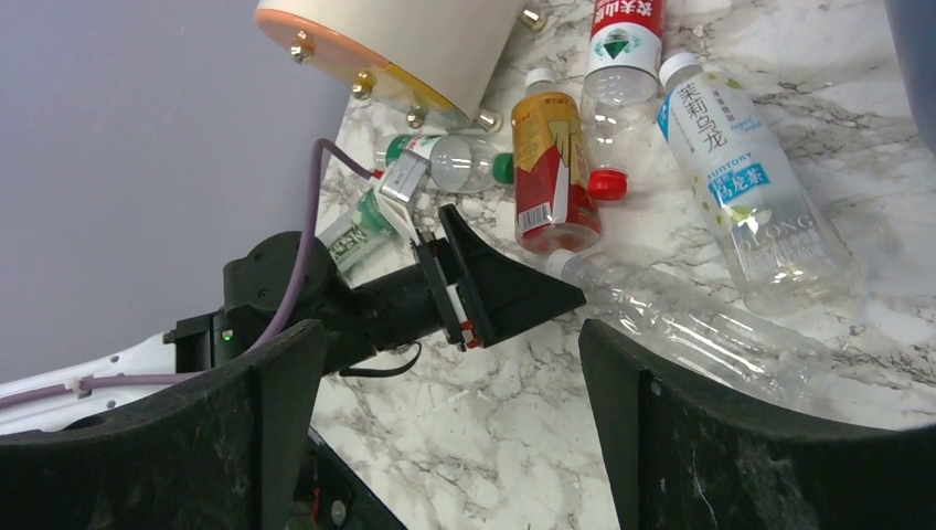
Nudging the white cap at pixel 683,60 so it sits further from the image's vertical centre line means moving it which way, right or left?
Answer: Right
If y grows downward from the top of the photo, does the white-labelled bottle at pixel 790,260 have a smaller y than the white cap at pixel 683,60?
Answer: No
